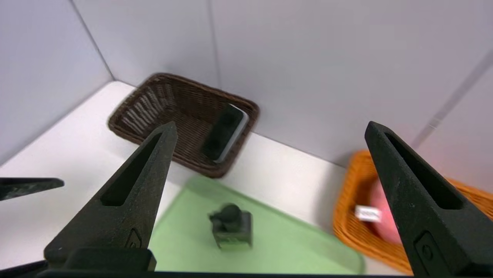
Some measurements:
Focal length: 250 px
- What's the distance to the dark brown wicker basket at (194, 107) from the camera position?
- about 0.631 m
